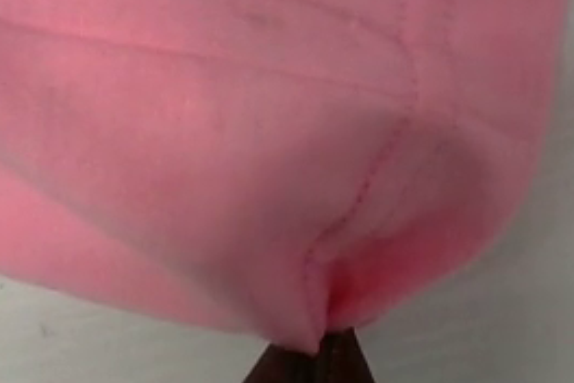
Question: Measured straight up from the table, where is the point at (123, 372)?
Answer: 0 millimeters

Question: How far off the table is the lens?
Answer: 124 millimeters

